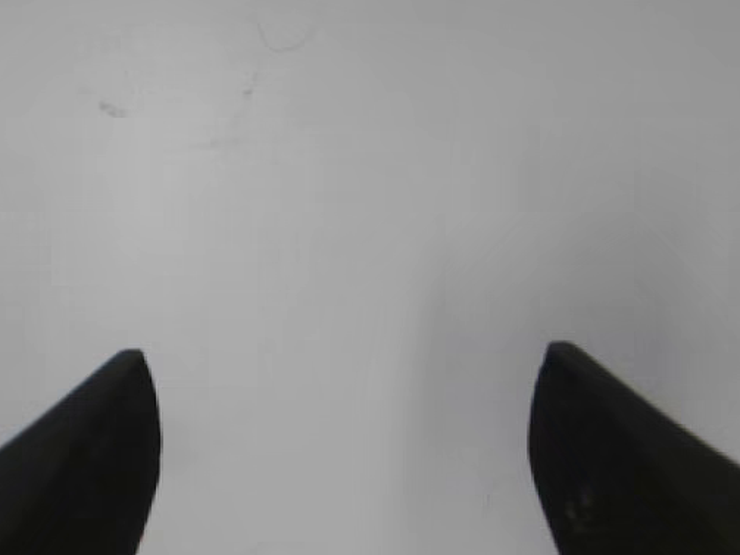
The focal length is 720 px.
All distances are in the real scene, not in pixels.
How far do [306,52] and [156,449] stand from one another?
25.1 centimetres

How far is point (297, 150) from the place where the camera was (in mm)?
341

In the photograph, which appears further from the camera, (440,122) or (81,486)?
(440,122)

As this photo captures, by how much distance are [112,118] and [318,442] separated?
0.185 meters

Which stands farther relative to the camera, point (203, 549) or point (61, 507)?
point (203, 549)

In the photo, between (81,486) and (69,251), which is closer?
(81,486)

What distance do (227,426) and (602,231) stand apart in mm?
205

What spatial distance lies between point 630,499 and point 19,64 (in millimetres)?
339

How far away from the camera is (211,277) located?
348 mm

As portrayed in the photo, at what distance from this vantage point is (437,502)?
1.193 feet

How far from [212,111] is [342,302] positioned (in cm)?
11.0

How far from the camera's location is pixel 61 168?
1.118 feet

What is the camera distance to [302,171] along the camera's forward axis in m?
0.342

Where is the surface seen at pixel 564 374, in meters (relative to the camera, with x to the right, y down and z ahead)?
(0.028, 0.014, 0.107)

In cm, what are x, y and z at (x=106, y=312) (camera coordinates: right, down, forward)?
(-12.8, 1.7, 35.0)

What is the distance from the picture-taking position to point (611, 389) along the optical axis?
0.102 metres

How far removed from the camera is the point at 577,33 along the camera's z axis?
13.20 inches

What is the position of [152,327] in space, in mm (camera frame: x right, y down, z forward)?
(-106, 24, 351)

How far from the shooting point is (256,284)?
0.349m

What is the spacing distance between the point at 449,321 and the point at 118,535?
26.0 centimetres

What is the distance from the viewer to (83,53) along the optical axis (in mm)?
334
